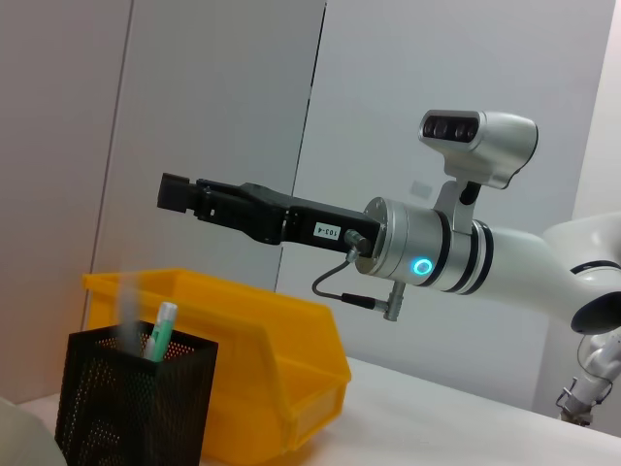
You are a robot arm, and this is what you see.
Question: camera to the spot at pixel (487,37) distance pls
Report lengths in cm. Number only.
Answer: 83.3

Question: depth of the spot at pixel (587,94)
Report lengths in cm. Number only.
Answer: 79.3

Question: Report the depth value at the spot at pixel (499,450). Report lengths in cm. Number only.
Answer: 61.7

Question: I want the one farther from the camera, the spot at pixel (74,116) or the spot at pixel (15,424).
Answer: spot at pixel (74,116)

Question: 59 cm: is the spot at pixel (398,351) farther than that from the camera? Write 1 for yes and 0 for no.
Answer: 1

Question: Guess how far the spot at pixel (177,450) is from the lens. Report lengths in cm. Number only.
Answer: 39.9

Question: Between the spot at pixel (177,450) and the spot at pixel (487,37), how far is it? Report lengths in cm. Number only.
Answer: 69.4

